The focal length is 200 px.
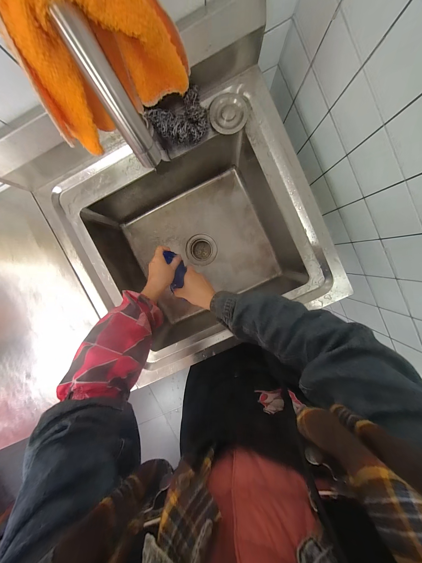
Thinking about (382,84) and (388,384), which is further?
(382,84)

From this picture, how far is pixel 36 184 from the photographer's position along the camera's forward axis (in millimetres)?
489

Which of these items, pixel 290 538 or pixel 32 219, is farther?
pixel 32 219

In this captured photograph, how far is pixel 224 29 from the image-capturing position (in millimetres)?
353

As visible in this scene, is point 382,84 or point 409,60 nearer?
point 409,60

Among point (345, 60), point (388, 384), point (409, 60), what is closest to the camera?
point (388, 384)

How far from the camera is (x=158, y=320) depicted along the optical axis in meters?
0.404

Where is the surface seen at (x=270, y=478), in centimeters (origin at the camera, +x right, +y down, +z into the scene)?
(5.4, 17.8, 18.2)

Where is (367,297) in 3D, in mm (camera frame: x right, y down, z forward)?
(474, 49, 609)

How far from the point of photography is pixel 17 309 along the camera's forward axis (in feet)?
1.798

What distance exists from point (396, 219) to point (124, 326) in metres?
0.563

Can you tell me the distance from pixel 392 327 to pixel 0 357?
3.698ft

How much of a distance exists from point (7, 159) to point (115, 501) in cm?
58.6

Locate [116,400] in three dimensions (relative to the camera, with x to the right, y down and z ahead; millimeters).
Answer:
(-137, 172, 291)

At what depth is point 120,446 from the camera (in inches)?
9.20

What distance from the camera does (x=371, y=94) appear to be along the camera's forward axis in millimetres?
341

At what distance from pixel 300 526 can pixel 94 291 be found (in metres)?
0.553

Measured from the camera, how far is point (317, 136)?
50.6cm

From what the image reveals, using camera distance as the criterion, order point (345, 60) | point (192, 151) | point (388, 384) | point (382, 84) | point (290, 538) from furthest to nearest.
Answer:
point (192, 151) > point (345, 60) > point (382, 84) > point (388, 384) > point (290, 538)

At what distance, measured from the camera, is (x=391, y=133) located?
1.107ft

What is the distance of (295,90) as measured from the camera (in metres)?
0.508

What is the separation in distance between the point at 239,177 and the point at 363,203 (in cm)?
38.1

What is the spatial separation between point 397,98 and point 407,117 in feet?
0.108
